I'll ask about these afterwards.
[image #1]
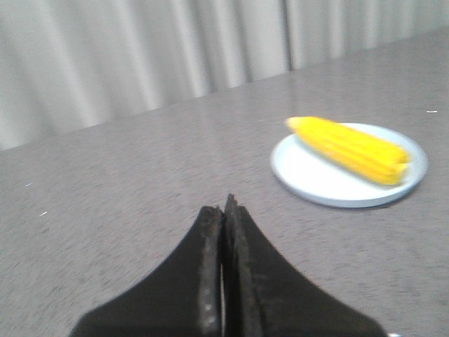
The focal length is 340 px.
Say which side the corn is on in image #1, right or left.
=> right
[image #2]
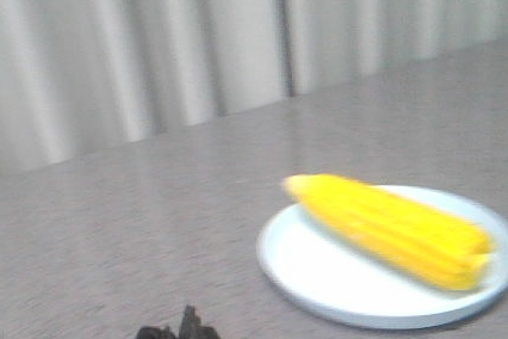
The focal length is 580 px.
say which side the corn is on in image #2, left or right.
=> right
